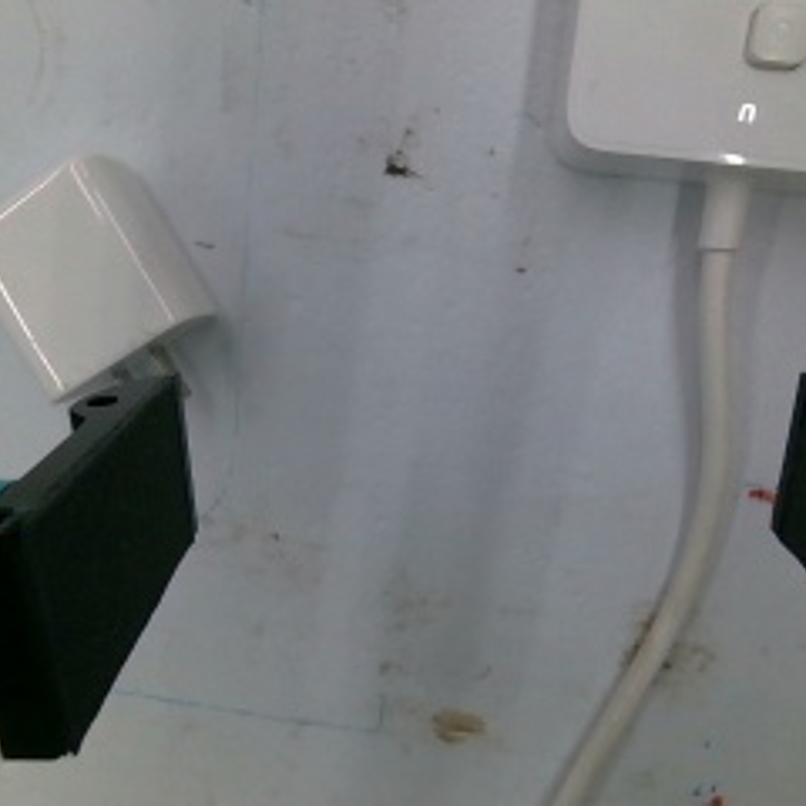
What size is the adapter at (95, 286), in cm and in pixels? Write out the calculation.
Real size ≈ 4.7 cm
Edges: (32, 186), (136, 351)
Size in the image = √((136 - 32)² + (351 - 186)²) = 195 px
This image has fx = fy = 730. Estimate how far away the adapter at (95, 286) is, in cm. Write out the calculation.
Depth = focal length × real size / size in the image = 730 × 4.7 / 195 = 17.6 cm
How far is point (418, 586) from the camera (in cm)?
21.5
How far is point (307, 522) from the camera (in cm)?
21.5
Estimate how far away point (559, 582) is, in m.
0.211
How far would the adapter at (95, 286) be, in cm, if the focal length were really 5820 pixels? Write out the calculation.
Depth = focal length × real size / size in the image = 5820 × 4.7 / 195 = 140.3 cm
